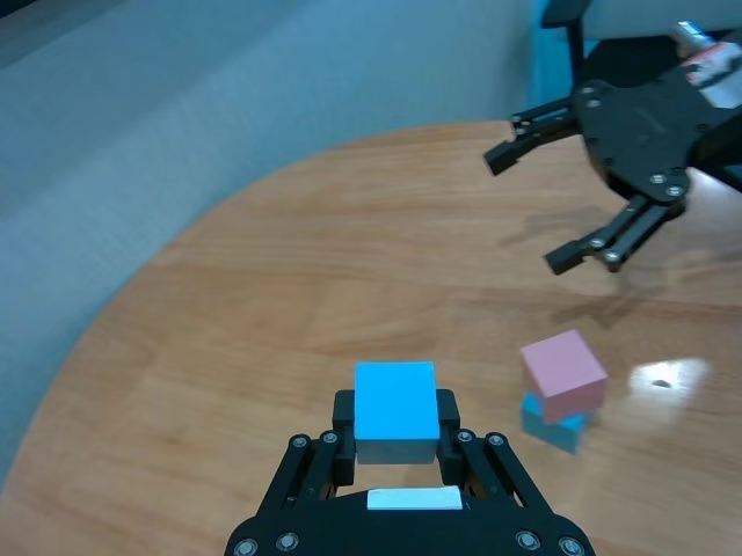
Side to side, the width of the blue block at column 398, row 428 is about 0.028 meters.
